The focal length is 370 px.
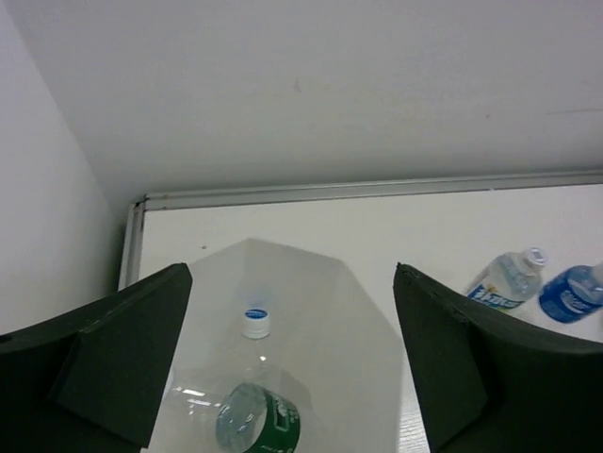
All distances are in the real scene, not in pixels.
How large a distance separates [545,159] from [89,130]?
966 millimetres

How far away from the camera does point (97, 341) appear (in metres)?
0.085

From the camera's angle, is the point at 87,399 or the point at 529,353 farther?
the point at 87,399

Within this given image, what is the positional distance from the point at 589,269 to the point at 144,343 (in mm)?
563

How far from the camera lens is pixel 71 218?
59.2 centimetres

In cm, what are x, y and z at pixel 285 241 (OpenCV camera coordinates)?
(-3.5, 2.6, 67.3)

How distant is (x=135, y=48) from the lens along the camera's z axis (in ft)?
1.752

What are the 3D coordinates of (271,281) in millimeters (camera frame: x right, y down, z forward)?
(-33, 54, 364)

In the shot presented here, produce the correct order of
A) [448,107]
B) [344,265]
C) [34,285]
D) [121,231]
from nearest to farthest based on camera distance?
[344,265] < [34,285] < [448,107] < [121,231]

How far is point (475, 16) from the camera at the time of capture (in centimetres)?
57.1

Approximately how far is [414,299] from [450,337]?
31 mm

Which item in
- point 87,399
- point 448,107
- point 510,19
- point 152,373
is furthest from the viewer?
point 448,107

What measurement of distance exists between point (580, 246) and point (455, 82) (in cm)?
42.1

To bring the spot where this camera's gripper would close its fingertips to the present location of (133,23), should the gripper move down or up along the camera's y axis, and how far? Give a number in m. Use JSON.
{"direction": "up", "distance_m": 0.301}

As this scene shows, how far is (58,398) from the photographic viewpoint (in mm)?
72

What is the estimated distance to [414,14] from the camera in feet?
1.825

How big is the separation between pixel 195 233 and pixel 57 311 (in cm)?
23.8

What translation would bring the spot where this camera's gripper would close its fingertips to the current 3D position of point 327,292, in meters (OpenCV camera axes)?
(0.028, 0.044, 0.205)

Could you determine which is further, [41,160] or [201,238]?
[201,238]

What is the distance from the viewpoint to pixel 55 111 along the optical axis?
1.872 ft

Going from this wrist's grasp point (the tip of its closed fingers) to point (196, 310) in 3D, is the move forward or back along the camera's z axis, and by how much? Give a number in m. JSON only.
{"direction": "forward", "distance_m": 0.212}

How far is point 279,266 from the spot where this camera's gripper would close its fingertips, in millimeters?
201

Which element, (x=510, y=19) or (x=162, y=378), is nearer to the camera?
(x=162, y=378)

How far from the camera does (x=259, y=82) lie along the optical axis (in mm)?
605

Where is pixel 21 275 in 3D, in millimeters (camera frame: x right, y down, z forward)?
(-350, 59, 450)

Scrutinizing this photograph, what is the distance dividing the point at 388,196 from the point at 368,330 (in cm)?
48.6

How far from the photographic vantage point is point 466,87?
0.673 metres
